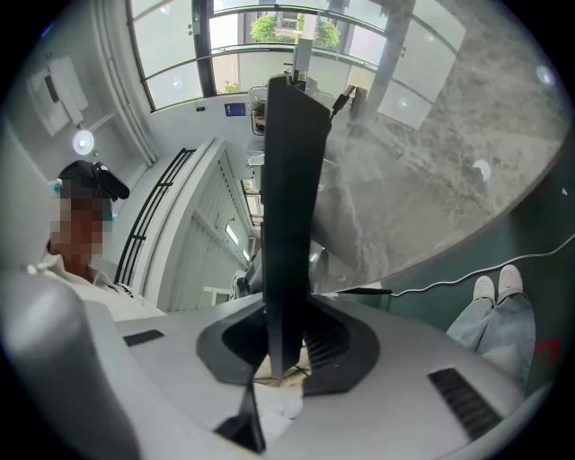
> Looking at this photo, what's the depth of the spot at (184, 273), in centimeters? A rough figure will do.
217 cm.
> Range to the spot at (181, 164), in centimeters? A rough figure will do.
265 cm.
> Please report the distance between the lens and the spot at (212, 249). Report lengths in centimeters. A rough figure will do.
323 cm.
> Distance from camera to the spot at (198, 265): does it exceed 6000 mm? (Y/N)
N.
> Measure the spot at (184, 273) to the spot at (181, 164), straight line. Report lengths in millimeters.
2542 mm.
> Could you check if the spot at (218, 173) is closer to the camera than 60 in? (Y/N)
N.
